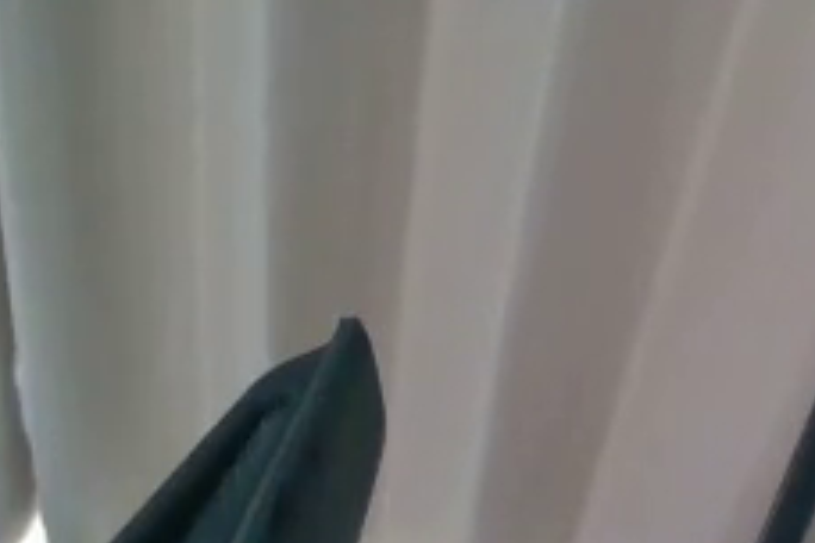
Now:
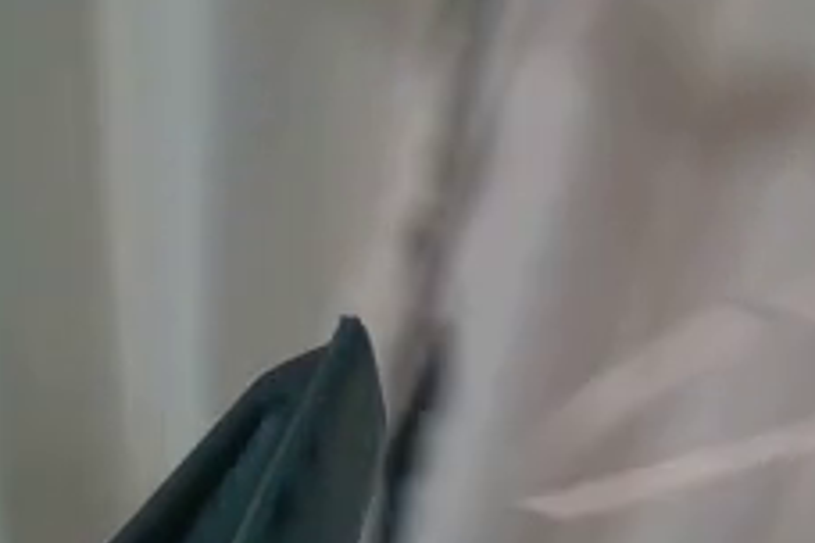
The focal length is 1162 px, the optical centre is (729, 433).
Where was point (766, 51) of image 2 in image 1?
out of view
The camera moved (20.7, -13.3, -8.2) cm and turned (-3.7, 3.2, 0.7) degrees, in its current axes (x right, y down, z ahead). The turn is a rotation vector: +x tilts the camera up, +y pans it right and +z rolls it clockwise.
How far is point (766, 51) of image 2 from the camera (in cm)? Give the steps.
In image 1: out of view, so can't triangulate
Estimated depth ~ 71.1 cm
